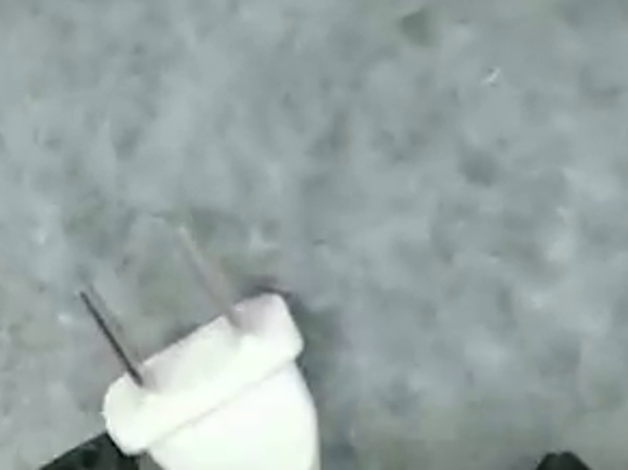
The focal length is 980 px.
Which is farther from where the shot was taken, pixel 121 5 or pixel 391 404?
pixel 391 404

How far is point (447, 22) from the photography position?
0.110m

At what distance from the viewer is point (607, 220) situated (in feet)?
0.396

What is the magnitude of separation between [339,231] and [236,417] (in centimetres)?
2.6

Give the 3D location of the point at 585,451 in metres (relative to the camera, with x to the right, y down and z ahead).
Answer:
(0.036, 0.029, 0.135)

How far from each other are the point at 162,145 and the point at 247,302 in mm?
22

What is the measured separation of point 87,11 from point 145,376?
4.2 cm

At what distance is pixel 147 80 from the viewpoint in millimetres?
109

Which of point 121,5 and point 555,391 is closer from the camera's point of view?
point 121,5

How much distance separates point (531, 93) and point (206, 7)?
37 millimetres

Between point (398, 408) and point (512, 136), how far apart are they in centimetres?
3.8

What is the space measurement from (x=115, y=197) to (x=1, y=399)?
3.4cm

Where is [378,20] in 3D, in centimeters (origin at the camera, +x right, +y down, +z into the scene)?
(0.7, -2.3, 10.9)

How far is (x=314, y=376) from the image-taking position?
0.127m

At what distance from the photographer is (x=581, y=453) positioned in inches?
5.31

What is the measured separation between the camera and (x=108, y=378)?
125 mm

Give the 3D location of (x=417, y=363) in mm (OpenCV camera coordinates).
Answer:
(13, 16, 127)

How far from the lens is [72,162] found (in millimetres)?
113

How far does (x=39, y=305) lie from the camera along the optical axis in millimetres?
120

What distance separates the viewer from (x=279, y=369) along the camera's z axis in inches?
4.34
